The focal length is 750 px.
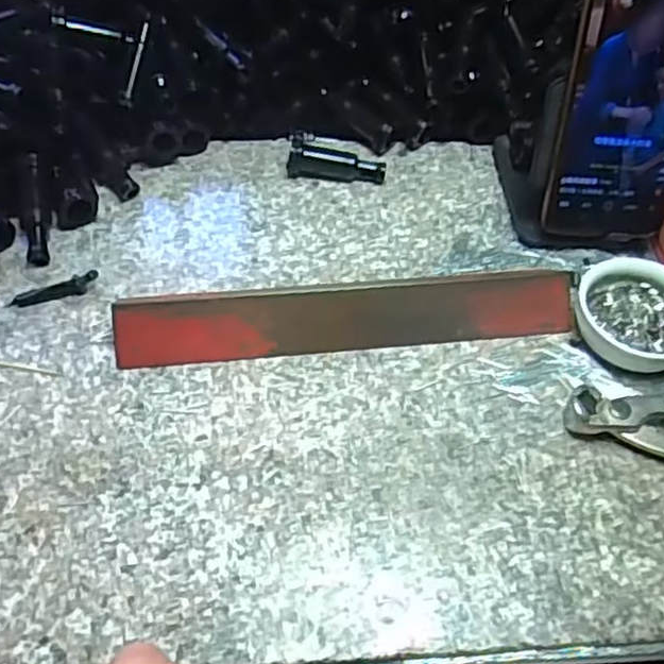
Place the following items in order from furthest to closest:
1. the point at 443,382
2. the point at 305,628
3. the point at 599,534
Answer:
the point at 443,382
the point at 599,534
the point at 305,628

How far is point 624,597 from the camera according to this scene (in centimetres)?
35.3

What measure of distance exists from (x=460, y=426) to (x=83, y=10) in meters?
0.380

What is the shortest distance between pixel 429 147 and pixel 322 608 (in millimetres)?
346

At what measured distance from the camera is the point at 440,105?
537 millimetres

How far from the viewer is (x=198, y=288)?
455 millimetres

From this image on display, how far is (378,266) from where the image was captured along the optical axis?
0.475 m

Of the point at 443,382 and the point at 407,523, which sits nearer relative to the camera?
the point at 407,523

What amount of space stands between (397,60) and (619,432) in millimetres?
305

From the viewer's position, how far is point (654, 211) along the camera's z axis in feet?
1.532

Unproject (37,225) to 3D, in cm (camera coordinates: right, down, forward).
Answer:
(-17.9, -6.5, 45.9)

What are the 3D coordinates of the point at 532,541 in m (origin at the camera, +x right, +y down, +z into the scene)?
(0.098, 0.102, 0.367)

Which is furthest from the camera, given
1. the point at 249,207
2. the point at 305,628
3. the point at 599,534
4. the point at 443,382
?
the point at 249,207

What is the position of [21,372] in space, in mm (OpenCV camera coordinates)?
(-169, 22, 413)

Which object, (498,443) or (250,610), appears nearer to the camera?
(250,610)

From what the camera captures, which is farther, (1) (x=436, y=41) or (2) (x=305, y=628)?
(1) (x=436, y=41)

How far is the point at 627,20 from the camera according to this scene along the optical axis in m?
0.416

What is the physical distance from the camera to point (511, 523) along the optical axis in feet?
1.219

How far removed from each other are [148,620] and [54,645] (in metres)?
0.040

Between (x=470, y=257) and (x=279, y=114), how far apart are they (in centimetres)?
18.1

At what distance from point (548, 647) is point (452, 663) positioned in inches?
1.76

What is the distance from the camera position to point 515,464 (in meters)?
0.391

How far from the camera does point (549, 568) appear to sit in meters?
0.359
